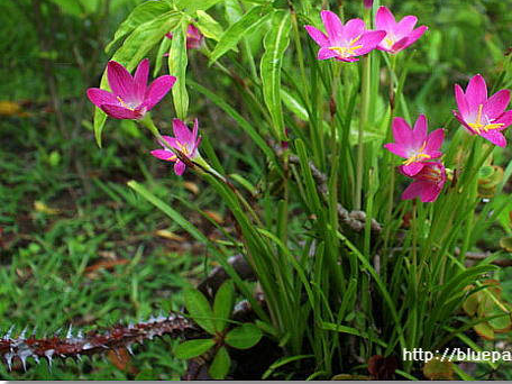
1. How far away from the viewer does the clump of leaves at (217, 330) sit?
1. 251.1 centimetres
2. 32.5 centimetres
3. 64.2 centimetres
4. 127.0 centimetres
3. 64.2 centimetres
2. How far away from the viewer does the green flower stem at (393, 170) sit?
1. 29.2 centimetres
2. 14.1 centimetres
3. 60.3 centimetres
3. 60.3 centimetres
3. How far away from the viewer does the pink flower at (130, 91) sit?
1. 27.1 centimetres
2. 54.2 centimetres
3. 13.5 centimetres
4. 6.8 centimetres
2. 54.2 centimetres
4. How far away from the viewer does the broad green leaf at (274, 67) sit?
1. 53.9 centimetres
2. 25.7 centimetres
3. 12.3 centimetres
1. 53.9 centimetres
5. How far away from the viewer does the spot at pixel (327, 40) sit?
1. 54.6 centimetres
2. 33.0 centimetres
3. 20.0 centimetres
1. 54.6 centimetres
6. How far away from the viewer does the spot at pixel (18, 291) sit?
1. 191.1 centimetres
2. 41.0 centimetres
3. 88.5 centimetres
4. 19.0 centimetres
3. 88.5 centimetres
